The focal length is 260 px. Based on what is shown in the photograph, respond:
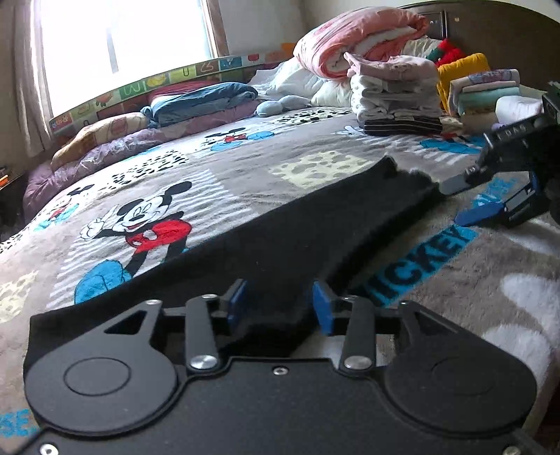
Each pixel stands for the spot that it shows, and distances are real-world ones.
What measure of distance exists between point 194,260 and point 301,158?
32.3 centimetres

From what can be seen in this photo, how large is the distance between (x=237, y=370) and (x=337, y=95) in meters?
1.10

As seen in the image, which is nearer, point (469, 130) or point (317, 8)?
point (469, 130)

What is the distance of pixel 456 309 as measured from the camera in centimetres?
14.2

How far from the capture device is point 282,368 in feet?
0.20

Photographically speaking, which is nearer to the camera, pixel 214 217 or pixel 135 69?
pixel 214 217

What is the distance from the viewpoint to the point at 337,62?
867mm

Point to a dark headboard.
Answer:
(508, 42)

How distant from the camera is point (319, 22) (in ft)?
4.91

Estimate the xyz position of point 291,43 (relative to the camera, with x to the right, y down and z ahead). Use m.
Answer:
(0.078, -1.362, 1.610)

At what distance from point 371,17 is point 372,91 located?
2.162ft

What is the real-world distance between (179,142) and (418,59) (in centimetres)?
88.0

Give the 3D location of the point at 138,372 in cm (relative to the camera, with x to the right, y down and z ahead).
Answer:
(-3.6, 3.7, 5.1)

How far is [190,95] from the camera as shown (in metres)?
1.12

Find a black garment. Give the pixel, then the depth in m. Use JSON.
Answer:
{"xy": [280, 231], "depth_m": 0.206}

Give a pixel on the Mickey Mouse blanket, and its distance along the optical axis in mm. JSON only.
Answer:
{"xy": [245, 168], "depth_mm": 458}

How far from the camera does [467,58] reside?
1.495ft

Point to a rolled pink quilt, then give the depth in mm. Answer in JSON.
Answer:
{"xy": [357, 39], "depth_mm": 803}

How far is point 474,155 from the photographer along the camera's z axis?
356mm

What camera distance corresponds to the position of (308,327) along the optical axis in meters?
0.15

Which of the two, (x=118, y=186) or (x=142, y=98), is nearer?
(x=118, y=186)
